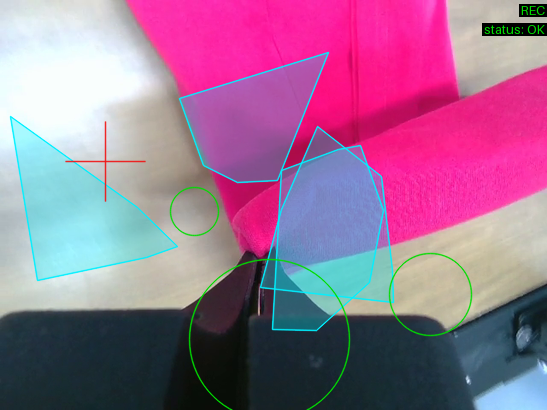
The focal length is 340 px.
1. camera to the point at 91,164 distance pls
roughly 8.4 in
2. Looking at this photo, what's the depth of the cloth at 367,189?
roughly 6.3 in
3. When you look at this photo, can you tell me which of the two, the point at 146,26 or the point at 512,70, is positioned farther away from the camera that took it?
the point at 512,70
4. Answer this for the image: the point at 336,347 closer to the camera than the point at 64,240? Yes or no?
yes
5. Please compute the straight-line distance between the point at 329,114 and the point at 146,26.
roughly 5.3 in
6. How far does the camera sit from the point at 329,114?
roughly 10.0 in
